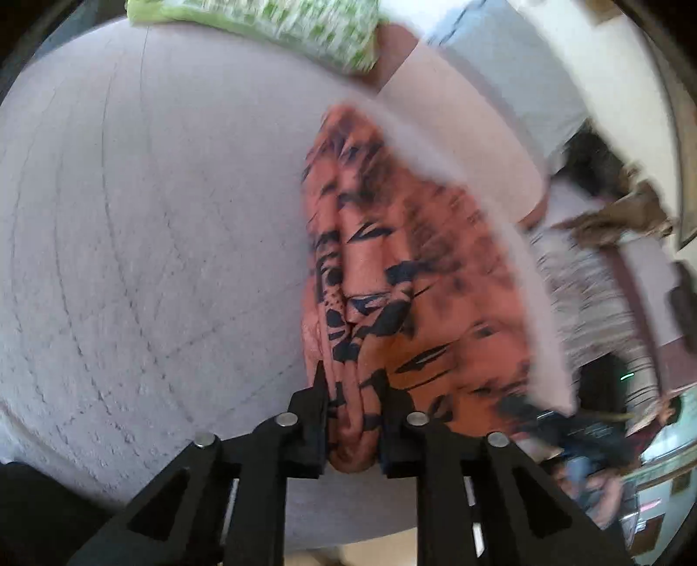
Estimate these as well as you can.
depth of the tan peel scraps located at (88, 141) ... Not in this picture.
distance from camera to the point at (476, 451) ... 0.066 m.
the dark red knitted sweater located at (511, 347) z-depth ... Not found.
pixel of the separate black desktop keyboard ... Not found.
pixel of the pale quilted cover ... (153, 217)
